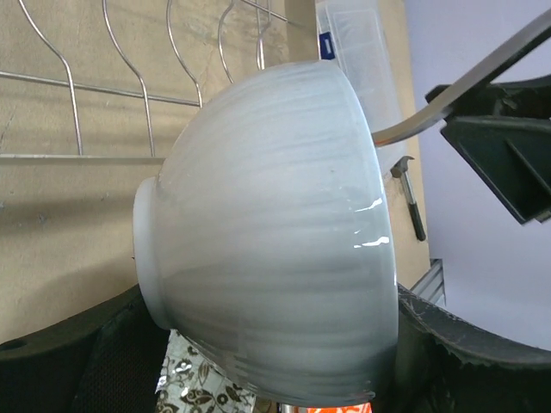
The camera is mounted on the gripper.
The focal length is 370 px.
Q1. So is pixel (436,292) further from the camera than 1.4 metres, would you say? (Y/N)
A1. N

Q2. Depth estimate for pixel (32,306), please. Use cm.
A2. Roughly 20.2 centimetres

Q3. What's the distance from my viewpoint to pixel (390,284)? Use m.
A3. Roughly 0.081 metres

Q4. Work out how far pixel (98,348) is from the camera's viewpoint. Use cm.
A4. Roughly 8.7 centimetres

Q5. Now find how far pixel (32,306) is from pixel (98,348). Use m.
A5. Roughly 0.148 metres

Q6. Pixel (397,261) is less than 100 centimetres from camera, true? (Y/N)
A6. Y

